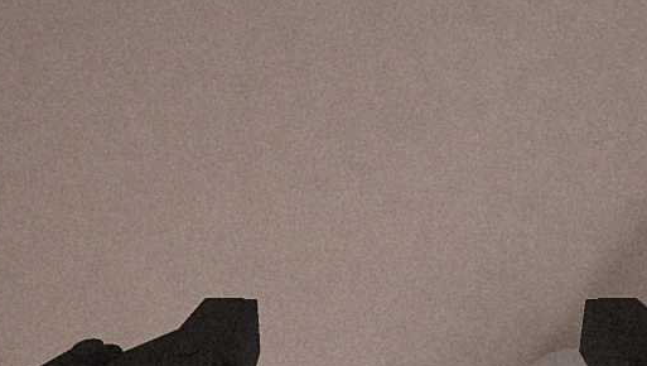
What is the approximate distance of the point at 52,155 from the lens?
0.180m

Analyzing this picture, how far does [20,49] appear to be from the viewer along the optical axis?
17.1cm

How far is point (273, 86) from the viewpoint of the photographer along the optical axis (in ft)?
0.559

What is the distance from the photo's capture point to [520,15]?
0.527 ft

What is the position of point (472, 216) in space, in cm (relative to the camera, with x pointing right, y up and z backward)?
(4.3, -1.0, -18.0)

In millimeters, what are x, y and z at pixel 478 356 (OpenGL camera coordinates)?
(49, -55, -196)

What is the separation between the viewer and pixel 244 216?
18.4cm

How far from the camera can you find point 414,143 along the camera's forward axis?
6.84 inches

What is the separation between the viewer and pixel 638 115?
0.550 feet

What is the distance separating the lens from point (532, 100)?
0.551 feet

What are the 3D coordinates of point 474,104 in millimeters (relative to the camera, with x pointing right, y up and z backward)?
(41, 21, -169)

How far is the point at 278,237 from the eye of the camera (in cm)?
18.5
